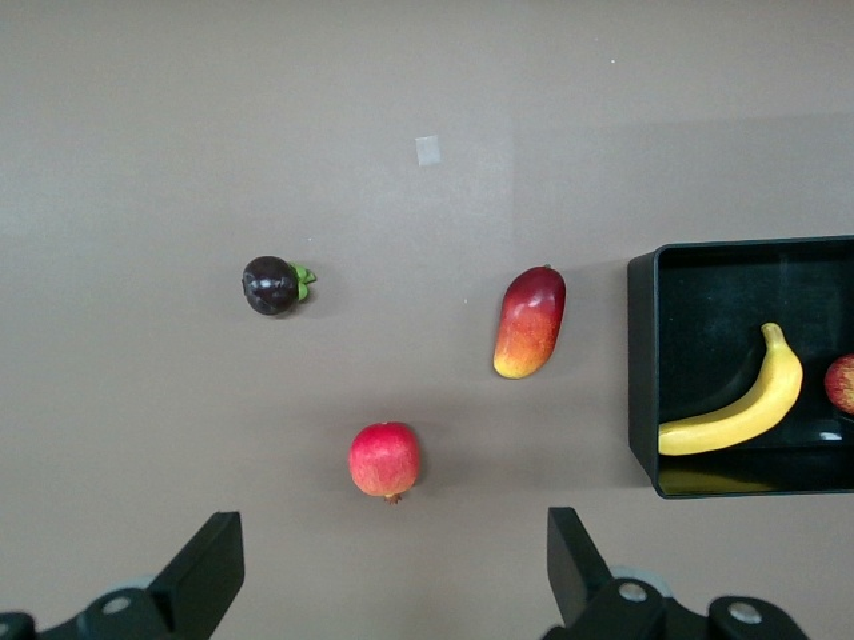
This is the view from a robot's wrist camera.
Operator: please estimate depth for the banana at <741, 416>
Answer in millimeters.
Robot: Roughly 542 mm.
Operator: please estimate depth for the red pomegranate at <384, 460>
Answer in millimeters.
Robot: Roughly 531 mm.
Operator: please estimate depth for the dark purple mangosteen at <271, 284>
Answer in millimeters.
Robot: Roughly 521 mm.
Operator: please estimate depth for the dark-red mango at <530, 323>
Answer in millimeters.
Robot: Roughly 521 mm.
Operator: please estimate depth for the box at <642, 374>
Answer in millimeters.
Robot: Roughly 526 mm.
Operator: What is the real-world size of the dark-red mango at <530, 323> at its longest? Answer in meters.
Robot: Roughly 0.117 m.
